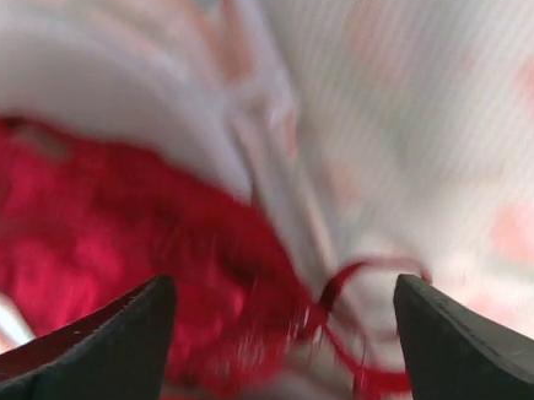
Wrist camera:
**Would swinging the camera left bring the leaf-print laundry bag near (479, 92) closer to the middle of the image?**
No

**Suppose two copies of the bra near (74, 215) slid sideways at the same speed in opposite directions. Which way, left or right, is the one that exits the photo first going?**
Left

